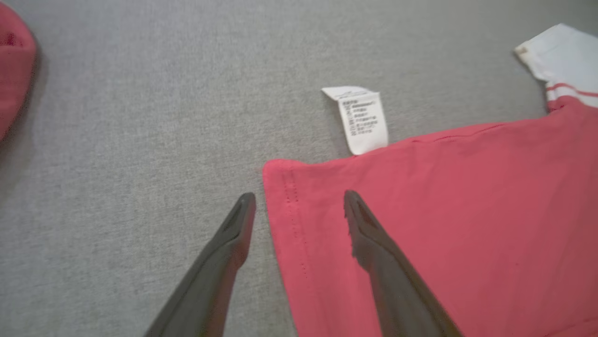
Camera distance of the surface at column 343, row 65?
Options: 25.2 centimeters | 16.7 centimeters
16.7 centimeters
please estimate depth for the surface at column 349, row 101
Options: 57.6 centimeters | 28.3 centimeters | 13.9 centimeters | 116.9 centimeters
13.9 centimeters
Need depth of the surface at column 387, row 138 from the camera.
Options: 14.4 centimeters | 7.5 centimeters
14.4 centimeters
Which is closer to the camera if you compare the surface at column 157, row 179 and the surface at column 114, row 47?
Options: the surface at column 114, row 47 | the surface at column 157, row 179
the surface at column 157, row 179
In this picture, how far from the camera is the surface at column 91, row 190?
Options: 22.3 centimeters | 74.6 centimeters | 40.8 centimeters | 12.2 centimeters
12.2 centimeters
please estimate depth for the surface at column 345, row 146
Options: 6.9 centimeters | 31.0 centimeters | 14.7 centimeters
14.7 centimeters
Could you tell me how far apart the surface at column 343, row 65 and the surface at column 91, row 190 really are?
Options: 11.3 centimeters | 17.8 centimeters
17.8 centimeters
